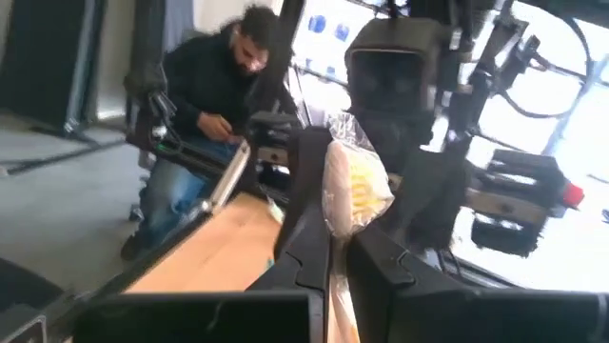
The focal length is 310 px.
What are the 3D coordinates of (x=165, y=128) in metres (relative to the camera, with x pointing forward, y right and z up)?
(0.684, -0.326, 0.096)

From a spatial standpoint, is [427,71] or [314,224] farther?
[427,71]

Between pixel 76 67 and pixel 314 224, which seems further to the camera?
pixel 76 67

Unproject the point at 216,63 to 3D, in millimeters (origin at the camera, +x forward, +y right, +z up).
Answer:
(1238, -381, 434)

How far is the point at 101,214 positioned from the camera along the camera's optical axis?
1.679 m

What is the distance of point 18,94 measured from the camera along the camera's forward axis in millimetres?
2206

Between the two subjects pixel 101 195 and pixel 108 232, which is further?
pixel 101 195

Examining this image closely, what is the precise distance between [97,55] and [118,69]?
21.6cm

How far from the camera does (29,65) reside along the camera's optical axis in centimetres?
214.0

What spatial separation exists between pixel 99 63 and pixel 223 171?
2.320 m

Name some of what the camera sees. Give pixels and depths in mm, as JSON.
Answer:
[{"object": "person", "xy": [206, 124], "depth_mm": 1217}]

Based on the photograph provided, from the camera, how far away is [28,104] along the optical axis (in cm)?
223.0

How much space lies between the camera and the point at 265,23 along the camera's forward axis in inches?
43.48

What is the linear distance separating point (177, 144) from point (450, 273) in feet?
2.075

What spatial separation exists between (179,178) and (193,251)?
0.771 m

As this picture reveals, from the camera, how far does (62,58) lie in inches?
83.71

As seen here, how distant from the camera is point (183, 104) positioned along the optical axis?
1.243m

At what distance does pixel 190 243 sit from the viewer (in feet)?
1.487
